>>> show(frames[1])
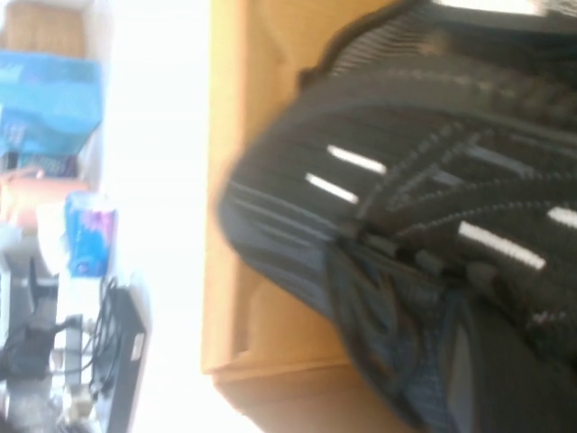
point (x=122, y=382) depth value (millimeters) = 701
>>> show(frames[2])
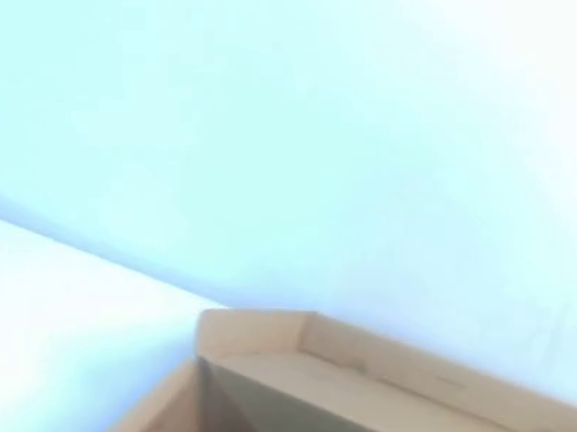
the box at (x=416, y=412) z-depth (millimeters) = 709
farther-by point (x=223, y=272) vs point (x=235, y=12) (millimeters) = 168
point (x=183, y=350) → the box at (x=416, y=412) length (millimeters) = 275
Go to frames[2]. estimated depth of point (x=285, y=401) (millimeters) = 649
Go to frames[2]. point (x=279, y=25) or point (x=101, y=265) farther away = point (x=101, y=265)
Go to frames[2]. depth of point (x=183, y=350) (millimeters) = 880
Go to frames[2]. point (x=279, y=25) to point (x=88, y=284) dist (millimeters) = 396
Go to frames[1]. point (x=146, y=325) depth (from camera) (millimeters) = 711
